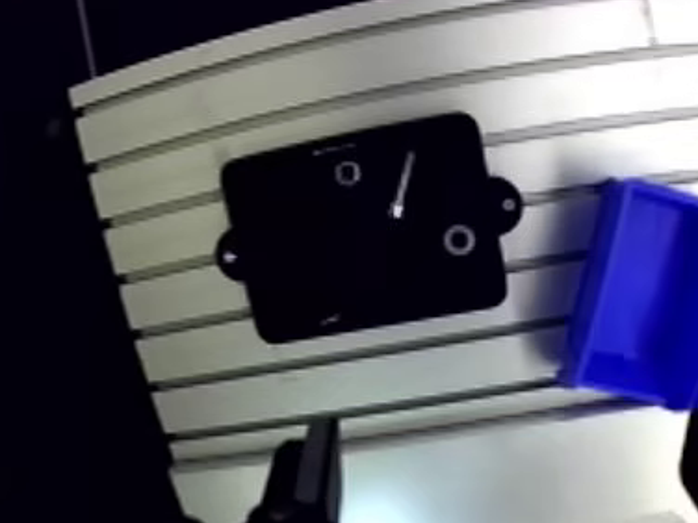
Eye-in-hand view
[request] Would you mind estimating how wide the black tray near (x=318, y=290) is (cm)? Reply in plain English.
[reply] In reality, the black tray near (x=318, y=290) is 15.2 cm wide.
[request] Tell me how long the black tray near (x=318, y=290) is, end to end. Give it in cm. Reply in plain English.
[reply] Measured end to end, the black tray near (x=318, y=290) is approximately 24.2 cm.
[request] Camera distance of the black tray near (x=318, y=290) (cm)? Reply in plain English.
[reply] Along the camera's viewing axis, the black tray near (x=318, y=290) is 55.3 cm out.
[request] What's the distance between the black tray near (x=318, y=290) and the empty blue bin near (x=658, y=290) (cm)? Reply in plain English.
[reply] The segment joining the black tray near (x=318, y=290) and the empty blue bin near (x=658, y=290) has a length of 26.9 cm.
